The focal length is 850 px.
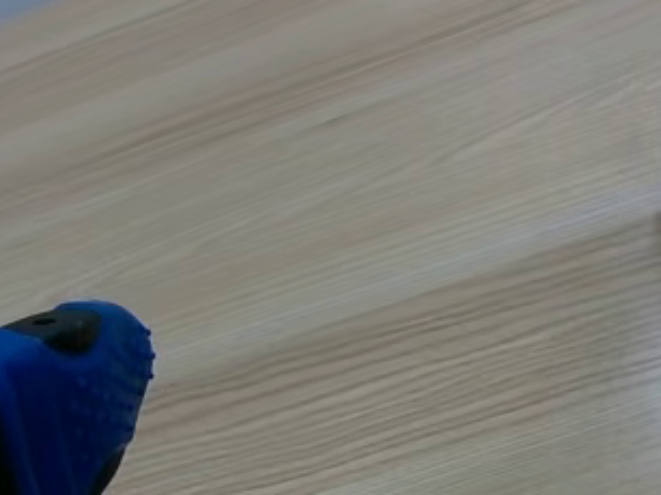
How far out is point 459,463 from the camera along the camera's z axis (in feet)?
1.066

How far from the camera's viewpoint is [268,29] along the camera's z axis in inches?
22.01

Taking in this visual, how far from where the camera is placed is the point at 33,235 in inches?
19.99

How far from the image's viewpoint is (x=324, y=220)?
0.434 m

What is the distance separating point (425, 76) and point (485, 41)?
1.57 inches

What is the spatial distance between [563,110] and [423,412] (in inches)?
6.99

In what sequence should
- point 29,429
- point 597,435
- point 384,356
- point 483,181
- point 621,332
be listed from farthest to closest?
1. point 483,181
2. point 384,356
3. point 621,332
4. point 597,435
5. point 29,429

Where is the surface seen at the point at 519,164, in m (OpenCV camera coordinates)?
(0.093, -0.041, 0.411)

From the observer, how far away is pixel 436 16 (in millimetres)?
508

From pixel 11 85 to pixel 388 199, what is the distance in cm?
32.9

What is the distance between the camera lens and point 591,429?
314mm

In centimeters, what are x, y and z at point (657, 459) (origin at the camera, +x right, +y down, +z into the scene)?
(12.1, 7.8, 29.8)

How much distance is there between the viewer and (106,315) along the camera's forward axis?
0.341 feet

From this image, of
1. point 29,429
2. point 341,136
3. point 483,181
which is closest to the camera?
point 29,429

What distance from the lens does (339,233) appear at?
42.5cm

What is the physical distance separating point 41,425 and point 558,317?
0.286 meters

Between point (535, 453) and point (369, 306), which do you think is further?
point (369, 306)

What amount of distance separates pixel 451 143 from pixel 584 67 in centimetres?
8.1

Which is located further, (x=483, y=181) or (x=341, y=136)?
(x=341, y=136)

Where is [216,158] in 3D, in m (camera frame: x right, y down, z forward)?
(-0.064, -0.050, 0.495)

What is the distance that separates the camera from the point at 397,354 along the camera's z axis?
0.368 metres

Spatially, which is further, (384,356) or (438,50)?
(438,50)

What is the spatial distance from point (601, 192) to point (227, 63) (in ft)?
0.880
